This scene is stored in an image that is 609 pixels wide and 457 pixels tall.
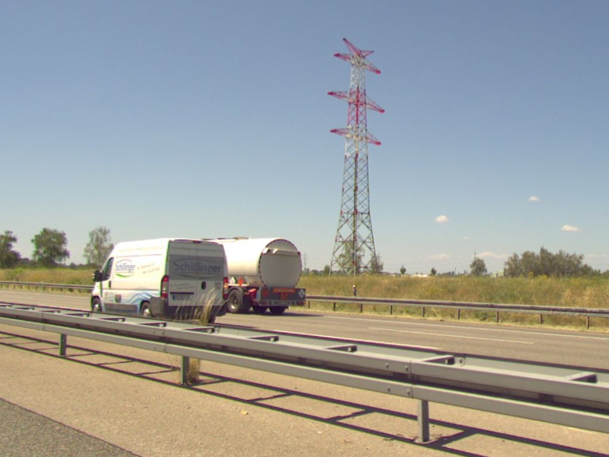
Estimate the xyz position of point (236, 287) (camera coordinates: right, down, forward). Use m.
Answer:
(-1.60, 1.40, 15.69)

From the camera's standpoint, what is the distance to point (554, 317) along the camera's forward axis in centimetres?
2496

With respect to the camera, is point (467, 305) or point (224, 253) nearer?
point (224, 253)

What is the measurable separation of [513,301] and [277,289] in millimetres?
15469

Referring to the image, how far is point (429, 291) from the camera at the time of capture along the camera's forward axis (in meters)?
32.3

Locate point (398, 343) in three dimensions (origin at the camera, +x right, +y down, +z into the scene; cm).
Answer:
(217, 258, 1429)

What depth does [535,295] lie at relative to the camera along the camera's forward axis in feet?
89.4

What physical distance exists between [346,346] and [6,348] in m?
6.29

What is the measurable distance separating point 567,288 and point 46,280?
60.6 m

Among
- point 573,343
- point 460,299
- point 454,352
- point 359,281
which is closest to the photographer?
point 454,352

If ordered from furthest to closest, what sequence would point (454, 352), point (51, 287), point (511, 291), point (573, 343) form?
point (51, 287) → point (511, 291) → point (573, 343) → point (454, 352)

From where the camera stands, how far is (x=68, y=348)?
41.3ft

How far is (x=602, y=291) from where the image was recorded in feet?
83.7

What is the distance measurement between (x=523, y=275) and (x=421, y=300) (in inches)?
210

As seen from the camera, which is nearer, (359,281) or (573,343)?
(573,343)

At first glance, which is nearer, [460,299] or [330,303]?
[330,303]

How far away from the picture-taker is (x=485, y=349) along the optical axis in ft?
43.9

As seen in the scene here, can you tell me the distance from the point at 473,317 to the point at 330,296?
22.6 feet

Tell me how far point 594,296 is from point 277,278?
15.8 m

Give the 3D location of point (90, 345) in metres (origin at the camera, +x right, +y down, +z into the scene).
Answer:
(-4.08, 2.22, 13.00)

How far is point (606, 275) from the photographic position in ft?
87.2

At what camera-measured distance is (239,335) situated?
16.0 metres

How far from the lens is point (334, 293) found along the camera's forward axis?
26.4 meters
